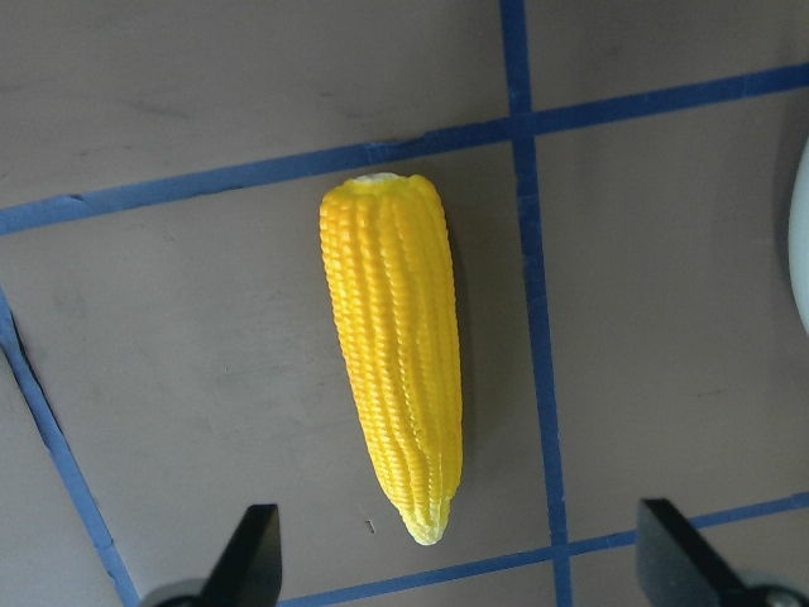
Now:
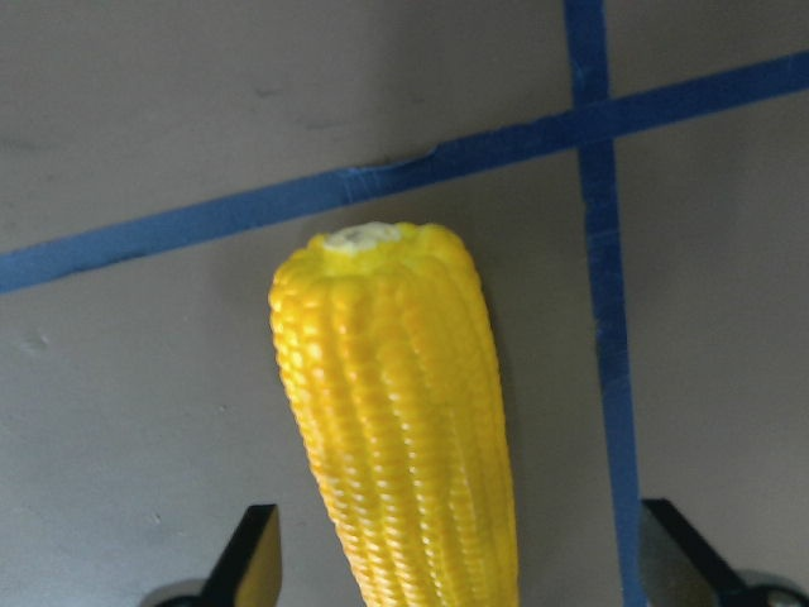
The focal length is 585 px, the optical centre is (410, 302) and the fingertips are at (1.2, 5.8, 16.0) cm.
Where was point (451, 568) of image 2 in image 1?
[415, 384]
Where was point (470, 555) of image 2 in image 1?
[427, 378]
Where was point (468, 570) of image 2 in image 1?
[426, 389]
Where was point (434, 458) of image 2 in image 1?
[408, 306]
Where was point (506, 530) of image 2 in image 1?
[452, 373]
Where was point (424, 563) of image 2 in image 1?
[399, 379]
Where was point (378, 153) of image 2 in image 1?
[389, 135]
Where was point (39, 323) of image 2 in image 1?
[174, 225]
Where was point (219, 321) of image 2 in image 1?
[282, 234]
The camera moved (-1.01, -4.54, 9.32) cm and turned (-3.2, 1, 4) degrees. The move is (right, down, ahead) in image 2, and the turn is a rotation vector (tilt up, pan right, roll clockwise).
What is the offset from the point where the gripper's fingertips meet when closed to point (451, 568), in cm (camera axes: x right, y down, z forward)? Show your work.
Match in image 1: (415, 384)
Lens distortion: small
Corrected for the turn = (415, 384) rotated by (3.2, -1, -4) degrees = (409, 351)
Disparity in y = 351 - 568 = -217 px
Pixels from centre = 351 - 302 = 49 px
Depth = (focal length · move down - pixels from centre · move ahead) / disparity = (585 · (-4.54) - 49 · 9.32) / (-217) = (-2655.9 - 456.68) / (-217) = -3112.58 / (-217) = 14.3 cm
Right of the camera = (x - centre x) · depth / focal length = (451 - 410) · 14.3 / 585 = 1.0 cm
Down from the camera = (y - centre y) · depth / focal length = (568 - 302) · 14.3 / 585 = 6.5 cm
Offset = (right, down, depth) - fingertips = (1.0, 6.5, 14.3) - (1.2, 5.8, 16.0) = (-0.2, 0.7, -1.7) cm
Between the fingers? yes
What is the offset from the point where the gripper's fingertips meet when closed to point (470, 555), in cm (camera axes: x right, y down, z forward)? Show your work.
Match in image 1: (427, 378)
Lens distortion: small
Corrected for the turn = (427, 378) rotated by (3.2, -1, -4) degrees = (421, 344)
Disparity in y = 344 - 555 = -211 px
Pixels from centre = 344 - 302 = 42 px
Depth = (focal length · move down - pixels from centre · move ahead) / disparity = (585 · (-4.54) - 42 · 9.32) / (-211) = (-2655.9 - 391.44) / (-211) = -3047.34 / (-211) = 14.4 cm
Right of the camera = (x - centre x) · depth / focal length = (470 - 410) · 14.4 / 585 = 1.5 cm
Down from the camera = (y - centre y) · depth / focal length = (555 - 302) · 14.4 / 585 = 6.2 cm
Offset = (right, down, depth) - fingertips = (1.5, 6.2, 14.4) - (1.2, 5.8, 16.0) = (0.3, 0.4, -1.6) cm
Between the fingers? yes
